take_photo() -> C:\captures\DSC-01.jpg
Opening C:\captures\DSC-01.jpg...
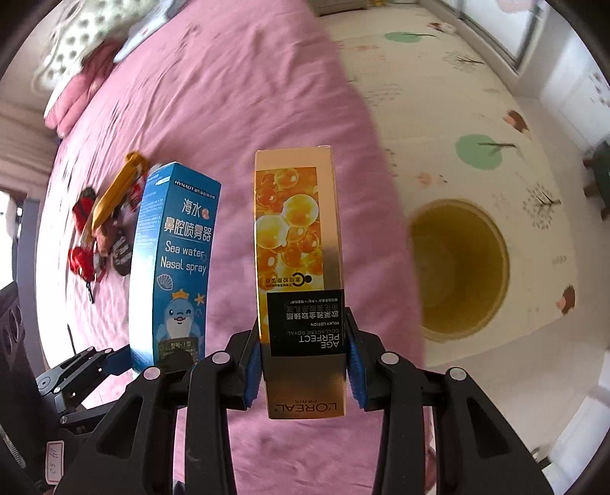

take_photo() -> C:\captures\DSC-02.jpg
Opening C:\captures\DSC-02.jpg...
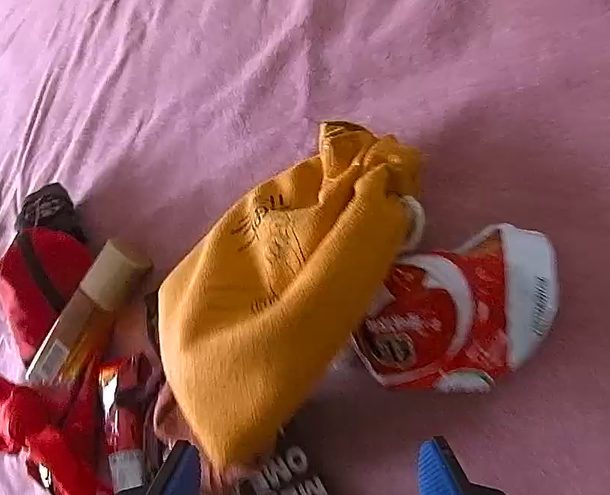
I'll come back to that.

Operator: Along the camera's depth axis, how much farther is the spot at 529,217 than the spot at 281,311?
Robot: Roughly 3.0 cm farther from the camera.
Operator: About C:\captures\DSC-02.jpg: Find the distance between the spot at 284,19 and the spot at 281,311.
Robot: Roughly 20.8 cm.
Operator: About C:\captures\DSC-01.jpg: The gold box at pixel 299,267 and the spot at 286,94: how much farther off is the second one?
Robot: The spot at 286,94 sits 14.6 cm further back.
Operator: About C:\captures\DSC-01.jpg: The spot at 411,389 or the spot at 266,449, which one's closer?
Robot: It looks like the spot at 411,389 is nearer.
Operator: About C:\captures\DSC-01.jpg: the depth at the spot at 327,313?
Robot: Roughly 10.2 cm.
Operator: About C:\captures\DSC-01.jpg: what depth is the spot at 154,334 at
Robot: That's 13.2 cm.
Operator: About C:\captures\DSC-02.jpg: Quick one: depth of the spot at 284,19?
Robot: Approximately 27.2 cm.
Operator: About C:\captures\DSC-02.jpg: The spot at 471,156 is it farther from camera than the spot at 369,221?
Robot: yes
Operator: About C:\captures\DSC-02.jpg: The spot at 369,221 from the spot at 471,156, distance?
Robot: Roughly 7.1 cm.
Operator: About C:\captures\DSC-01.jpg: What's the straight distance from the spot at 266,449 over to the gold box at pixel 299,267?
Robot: Approximately 23.9 cm.
